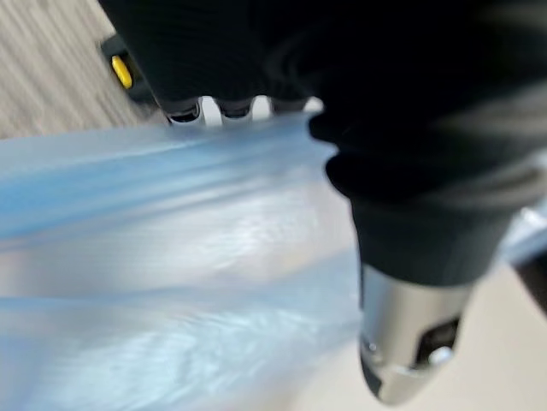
farther item, the spot at pixel x=492, y=98 vs the spot at pixel x=420, y=282 = spot at pixel x=420, y=282
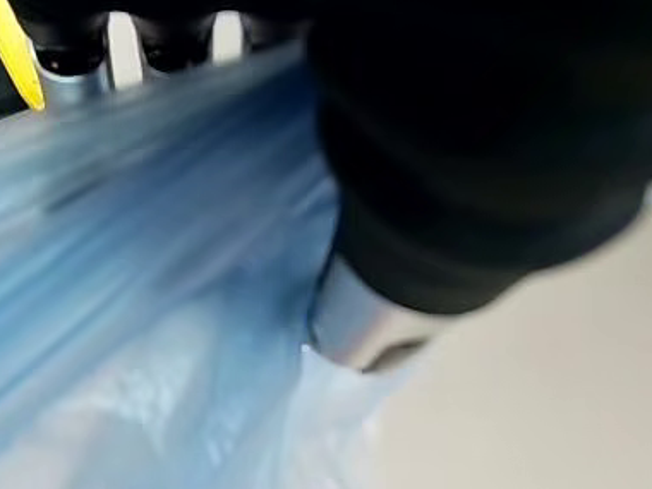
farther item, the spot at pixel x=491, y=163 vs the spot at pixel x=332, y=259 = spot at pixel x=332, y=259
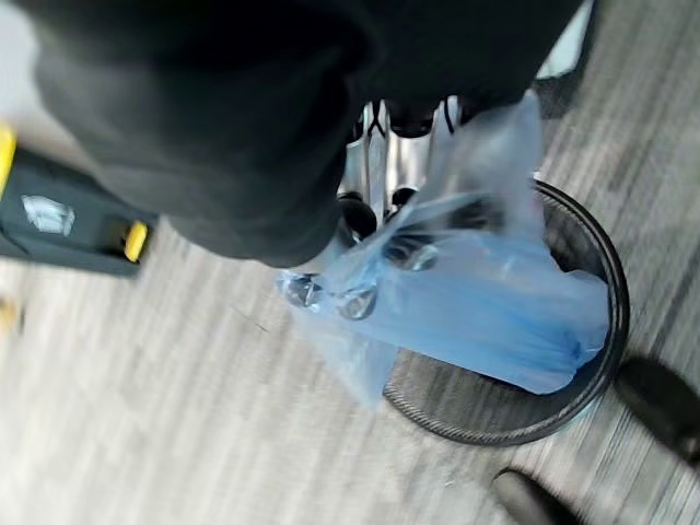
farther item, the spot at pixel x=190, y=237 vs the spot at pixel x=41, y=184 = spot at pixel x=41, y=184
